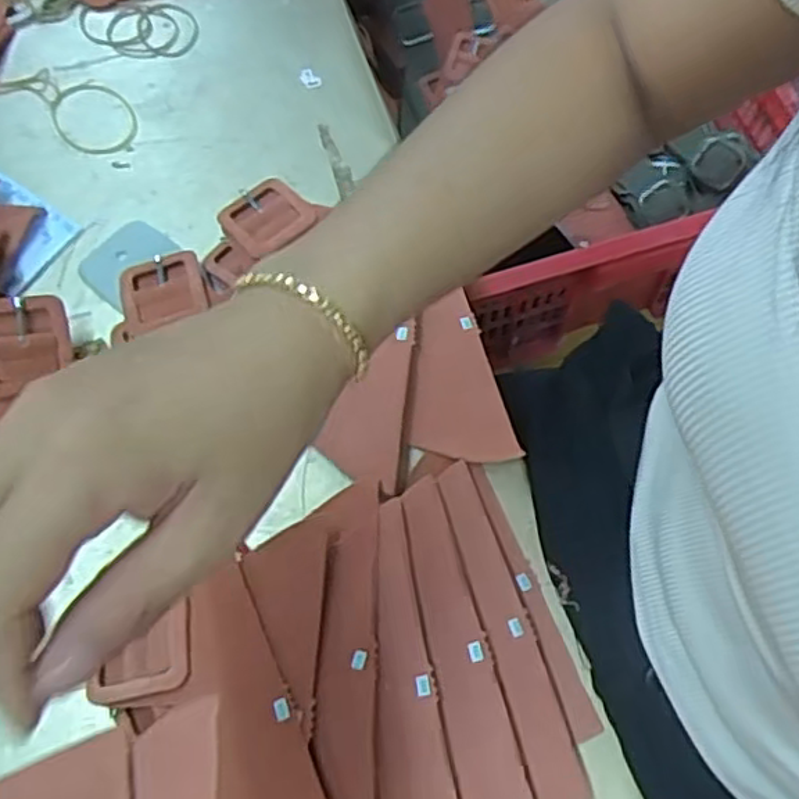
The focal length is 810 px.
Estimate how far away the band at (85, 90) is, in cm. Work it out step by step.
Endpoints: (51, 119), (138, 119)
Actual size ≈ 5.7 cm
Size in pixels = 138 - 51 = 87 px
Depth = focal length × actual size / size in pixels = 810 × 5.7 / 87 = 53.1 cm
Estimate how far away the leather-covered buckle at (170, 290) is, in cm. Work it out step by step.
Endpoints: (117, 332), (209, 296)
Actual size ≈ 5.6 cm
Size in pixels = √((209 - 117)² + (332 - 296)²) = 99 px
Depth = focal length × actual size / size in pixels = 810 × 5.6 / 99 = 45.8 cm
